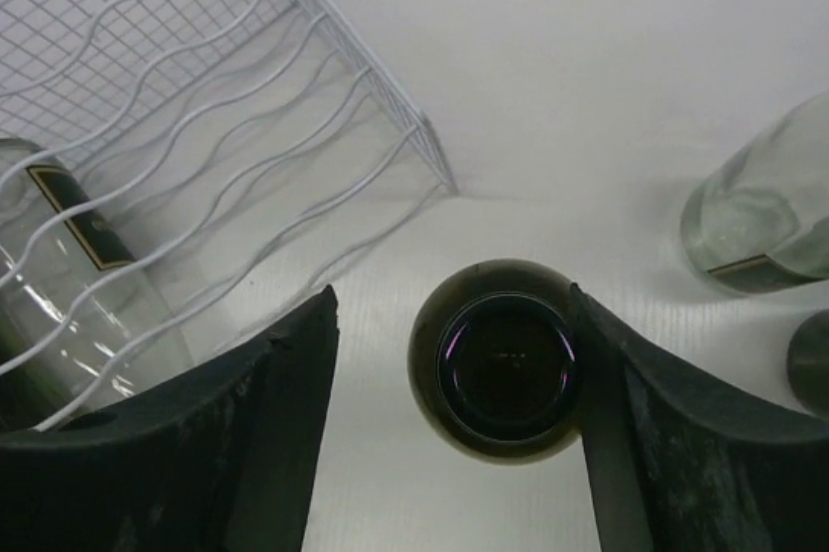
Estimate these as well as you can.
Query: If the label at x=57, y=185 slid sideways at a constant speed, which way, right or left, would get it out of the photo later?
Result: right
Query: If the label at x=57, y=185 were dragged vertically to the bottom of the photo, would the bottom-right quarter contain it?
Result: no
